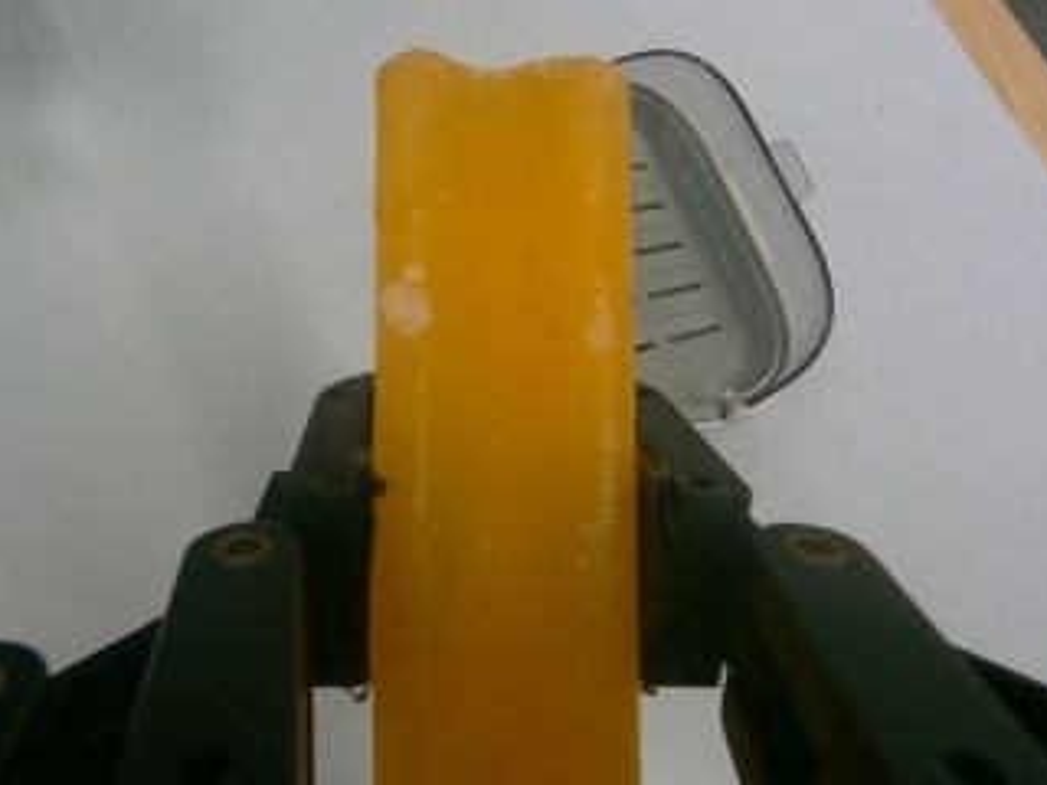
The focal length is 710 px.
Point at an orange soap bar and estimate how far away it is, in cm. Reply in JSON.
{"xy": [505, 459], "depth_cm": 8.2}
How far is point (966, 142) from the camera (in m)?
0.305
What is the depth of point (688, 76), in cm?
24.5
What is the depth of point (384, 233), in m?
0.087
